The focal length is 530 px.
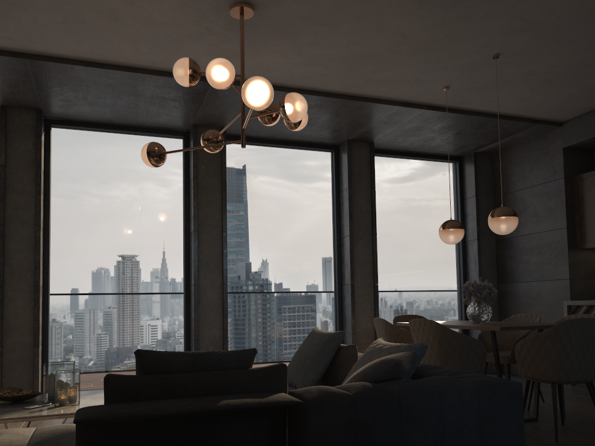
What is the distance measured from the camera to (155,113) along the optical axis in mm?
5721

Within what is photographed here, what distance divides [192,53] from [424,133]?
3167 millimetres

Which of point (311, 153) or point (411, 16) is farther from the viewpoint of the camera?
point (311, 153)

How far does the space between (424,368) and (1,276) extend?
4.27m

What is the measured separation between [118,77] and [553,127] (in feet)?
16.0

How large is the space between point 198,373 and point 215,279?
3761mm

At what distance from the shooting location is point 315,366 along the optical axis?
11.4 feet

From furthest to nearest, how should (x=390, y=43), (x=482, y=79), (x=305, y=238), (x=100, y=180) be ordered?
(x=305, y=238) > (x=100, y=180) > (x=482, y=79) > (x=390, y=43)

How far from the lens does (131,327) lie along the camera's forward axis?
5781 mm

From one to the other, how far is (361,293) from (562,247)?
2417 millimetres

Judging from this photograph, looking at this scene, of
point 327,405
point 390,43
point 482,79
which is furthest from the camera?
point 482,79

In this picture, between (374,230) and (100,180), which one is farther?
(374,230)

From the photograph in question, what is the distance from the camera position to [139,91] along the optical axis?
203 inches

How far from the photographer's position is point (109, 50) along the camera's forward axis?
4467 mm

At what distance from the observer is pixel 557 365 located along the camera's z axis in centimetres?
356

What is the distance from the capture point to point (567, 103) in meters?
5.83

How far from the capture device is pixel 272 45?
444 cm

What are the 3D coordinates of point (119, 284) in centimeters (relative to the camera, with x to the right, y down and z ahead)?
(-197, 68, 581)

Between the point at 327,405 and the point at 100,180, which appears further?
the point at 100,180

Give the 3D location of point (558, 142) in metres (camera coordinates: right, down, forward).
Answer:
(3.10, -0.95, 6.46)

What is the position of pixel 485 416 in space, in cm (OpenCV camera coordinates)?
(85, 88, 235)

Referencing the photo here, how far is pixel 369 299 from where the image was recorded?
6543 mm

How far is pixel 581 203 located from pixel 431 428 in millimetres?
4975
